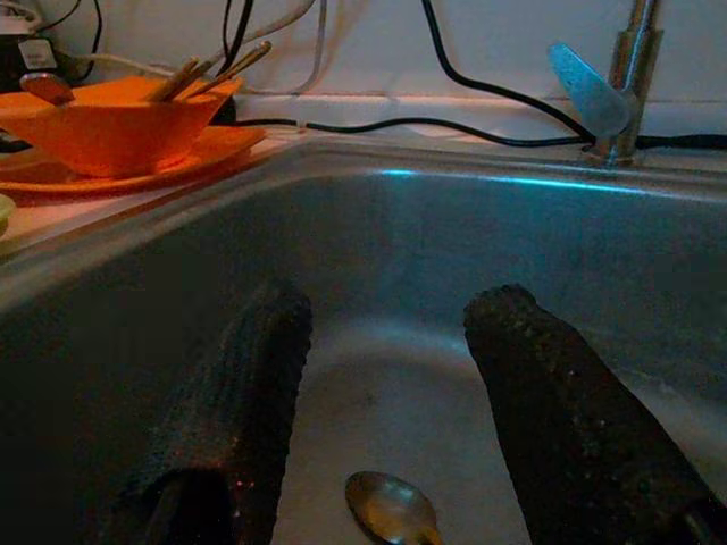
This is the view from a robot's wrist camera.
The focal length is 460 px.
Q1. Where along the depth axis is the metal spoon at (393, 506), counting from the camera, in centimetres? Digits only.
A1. 29.7

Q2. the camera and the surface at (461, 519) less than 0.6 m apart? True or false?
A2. True.

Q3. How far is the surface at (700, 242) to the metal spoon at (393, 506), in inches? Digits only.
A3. 10.3

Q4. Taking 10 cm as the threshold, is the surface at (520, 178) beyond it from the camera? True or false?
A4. True.

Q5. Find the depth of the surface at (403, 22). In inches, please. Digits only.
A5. 16.4

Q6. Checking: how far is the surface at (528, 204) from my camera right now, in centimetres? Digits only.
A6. 32.9

